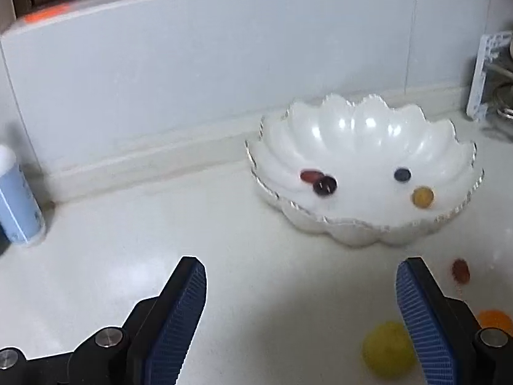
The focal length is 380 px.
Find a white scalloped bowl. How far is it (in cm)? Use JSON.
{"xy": [358, 144], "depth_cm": 55.6}
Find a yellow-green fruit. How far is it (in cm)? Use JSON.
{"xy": [389, 352], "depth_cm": 26.2}
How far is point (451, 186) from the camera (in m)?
0.443
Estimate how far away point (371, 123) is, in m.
0.558
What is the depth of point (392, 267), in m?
0.385
